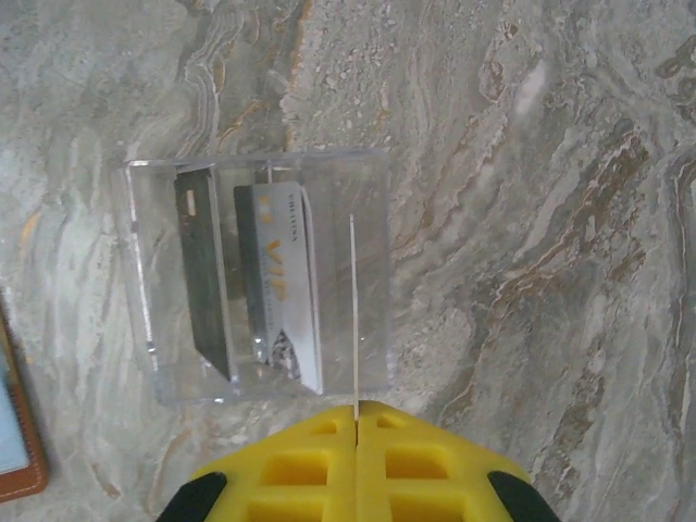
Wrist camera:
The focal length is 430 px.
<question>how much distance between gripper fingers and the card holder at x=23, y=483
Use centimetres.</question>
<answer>21.7 centimetres</answer>
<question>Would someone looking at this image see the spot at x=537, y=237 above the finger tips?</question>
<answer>yes</answer>
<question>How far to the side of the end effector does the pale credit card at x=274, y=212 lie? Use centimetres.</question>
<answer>3.2 centimetres left</answer>
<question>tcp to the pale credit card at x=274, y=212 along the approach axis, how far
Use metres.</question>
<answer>0.098 metres</answer>
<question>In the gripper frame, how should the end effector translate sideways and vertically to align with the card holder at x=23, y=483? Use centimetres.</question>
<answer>16.5 centimetres left / 12.0 centimetres down</answer>
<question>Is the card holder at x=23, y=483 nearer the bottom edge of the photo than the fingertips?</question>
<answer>yes</answer>
